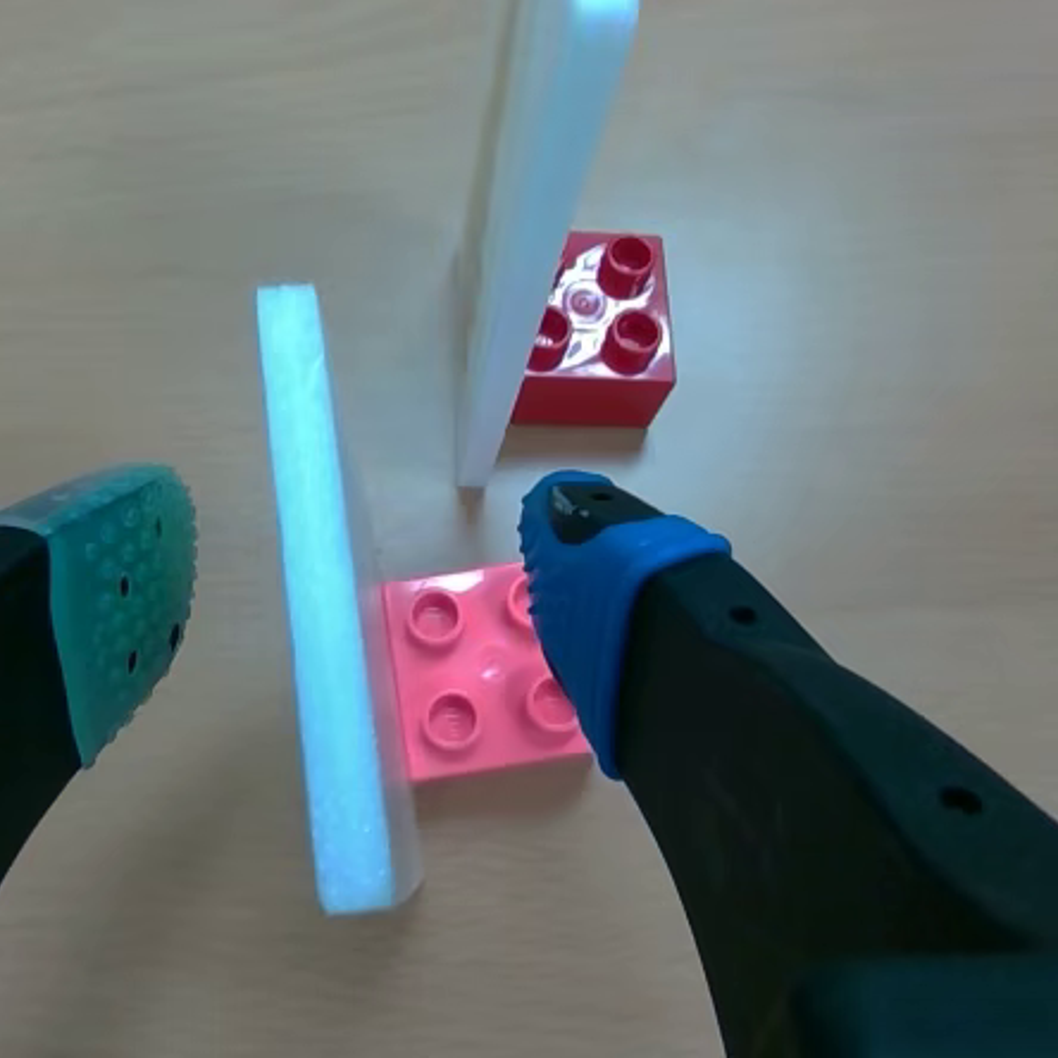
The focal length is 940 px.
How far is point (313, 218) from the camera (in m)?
0.203
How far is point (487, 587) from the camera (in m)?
0.160
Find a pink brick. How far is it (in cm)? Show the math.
Position in the image: (477, 682)
Edge pixels: (455, 572), (490, 769)
Apparent size = √((490 − 455)² + (769 − 572)²) = 200 px
Physical size ≈ 3.3 cm
Depth = focal length × physical size / apparent size = 940 × 3.3 / 200 = 15.5 cm
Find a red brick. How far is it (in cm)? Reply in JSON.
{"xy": [608, 339], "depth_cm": 16.6}
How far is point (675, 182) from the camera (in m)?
0.207
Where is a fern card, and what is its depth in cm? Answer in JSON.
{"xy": [549, 177], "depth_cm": 9.2}
